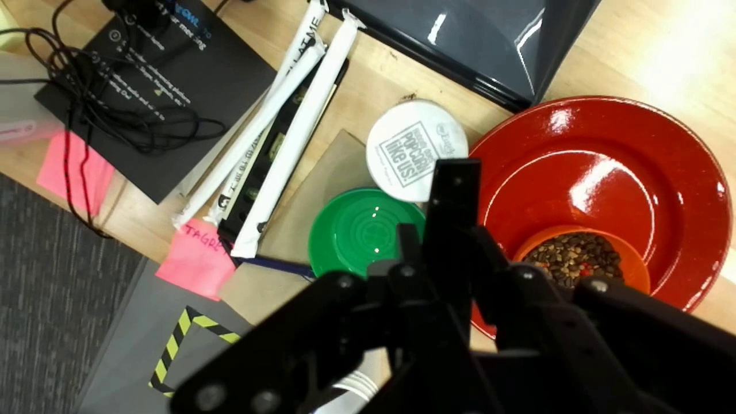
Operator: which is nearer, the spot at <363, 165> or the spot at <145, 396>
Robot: the spot at <363, 165>
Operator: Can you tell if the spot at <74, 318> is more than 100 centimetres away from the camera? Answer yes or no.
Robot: yes
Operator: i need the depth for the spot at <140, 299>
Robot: approx. 159.0 centimetres
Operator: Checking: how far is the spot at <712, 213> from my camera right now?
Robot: approx. 38.3 centimetres
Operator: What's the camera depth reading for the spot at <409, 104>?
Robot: approx. 31.6 centimetres
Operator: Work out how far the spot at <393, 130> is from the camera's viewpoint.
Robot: approx. 32.2 centimetres
